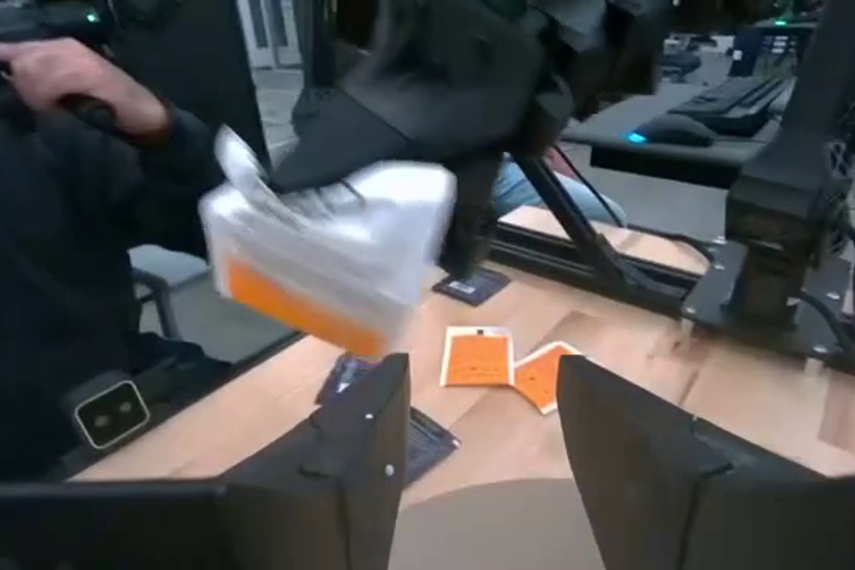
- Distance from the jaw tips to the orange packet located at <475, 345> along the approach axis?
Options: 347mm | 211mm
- 347mm
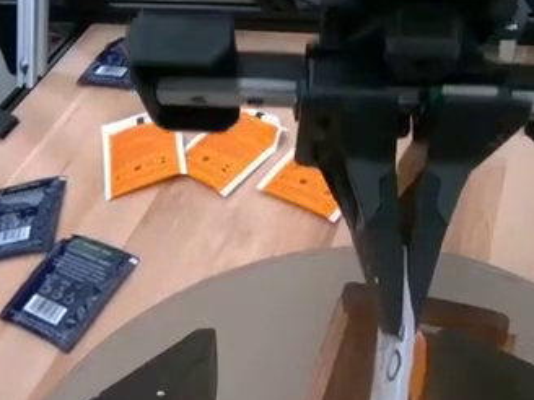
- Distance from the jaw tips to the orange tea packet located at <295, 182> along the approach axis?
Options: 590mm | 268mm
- 268mm
